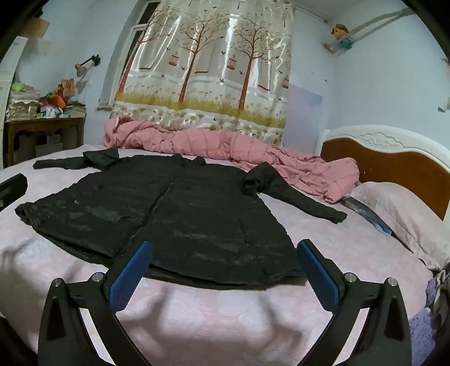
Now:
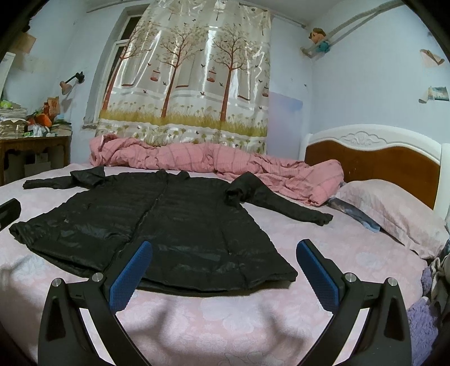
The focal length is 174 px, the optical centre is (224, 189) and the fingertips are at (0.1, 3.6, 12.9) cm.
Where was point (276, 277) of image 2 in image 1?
[296, 273]
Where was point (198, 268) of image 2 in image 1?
[215, 258]
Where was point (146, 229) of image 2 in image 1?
[160, 213]
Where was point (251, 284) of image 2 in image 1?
[271, 279]
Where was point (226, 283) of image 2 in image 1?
[245, 276]
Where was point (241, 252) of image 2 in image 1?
[259, 244]
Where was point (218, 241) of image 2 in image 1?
[236, 230]
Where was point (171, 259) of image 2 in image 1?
[187, 247]
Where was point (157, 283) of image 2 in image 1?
[172, 272]
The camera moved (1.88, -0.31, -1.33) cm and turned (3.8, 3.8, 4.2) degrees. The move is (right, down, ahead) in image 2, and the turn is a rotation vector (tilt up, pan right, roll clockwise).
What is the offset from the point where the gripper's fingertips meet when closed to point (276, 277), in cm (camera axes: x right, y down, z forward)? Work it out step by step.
Match in image 1: (296, 273)
Lens distortion: too large to triangulate
Depth by eye ≈ 20.9 cm
Right of the camera ≈ 7.1 cm
Down from the camera ≈ 12.0 cm
From the fingertips = (right, down, depth) - fingertips = (7.1, 12.0, 20.9) - (0.1, 3.6, 12.9) = (7.0, 8.4, 8.0) cm
Between the fingers? no
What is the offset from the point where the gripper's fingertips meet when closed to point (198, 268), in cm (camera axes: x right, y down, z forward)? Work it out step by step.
Match in image 1: (215, 258)
Lens distortion: too large to triangulate
Depth by eye ≈ 22.8 cm
Right of the camera ≈ -3.7 cm
Down from the camera ≈ 11.2 cm
From the fingertips = (right, down, depth) - fingertips = (-3.7, 11.2, 22.8) - (0.1, 3.6, 12.9) = (-3.8, 7.6, 9.9) cm
Between the fingers? no
